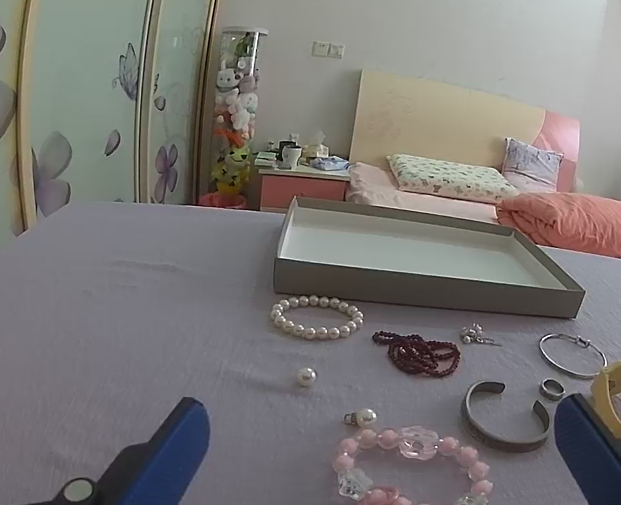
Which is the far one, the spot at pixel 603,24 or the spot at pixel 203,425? spot at pixel 603,24
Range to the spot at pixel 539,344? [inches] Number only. 13.3
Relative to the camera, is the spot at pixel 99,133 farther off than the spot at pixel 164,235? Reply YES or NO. YES
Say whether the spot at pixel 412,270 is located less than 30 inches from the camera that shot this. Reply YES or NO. YES
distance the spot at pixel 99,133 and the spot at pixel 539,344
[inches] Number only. 51.7
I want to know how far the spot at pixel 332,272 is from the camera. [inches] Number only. 14.7
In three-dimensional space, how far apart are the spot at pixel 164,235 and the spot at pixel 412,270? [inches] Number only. 11.8
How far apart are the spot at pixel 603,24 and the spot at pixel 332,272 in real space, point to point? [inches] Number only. 117.0
